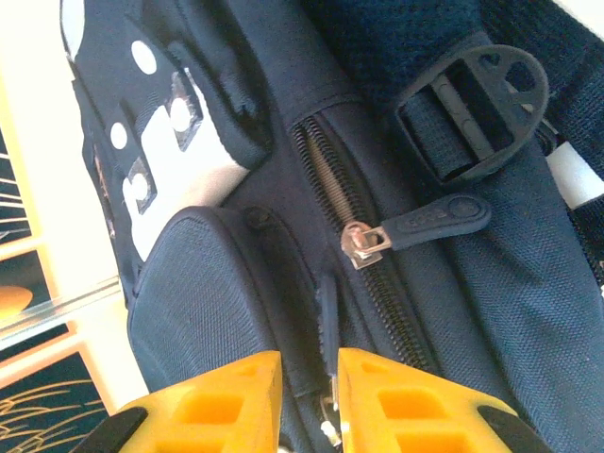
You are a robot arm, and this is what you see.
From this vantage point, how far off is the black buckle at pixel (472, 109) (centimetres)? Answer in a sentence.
The depth is 9.8 cm.
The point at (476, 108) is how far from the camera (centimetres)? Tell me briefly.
Roughly 9.8 cm from the viewpoint.
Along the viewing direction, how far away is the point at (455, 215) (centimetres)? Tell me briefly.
Depth: 10.1 cm.
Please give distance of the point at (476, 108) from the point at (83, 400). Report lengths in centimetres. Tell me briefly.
roughly 84.7 cm
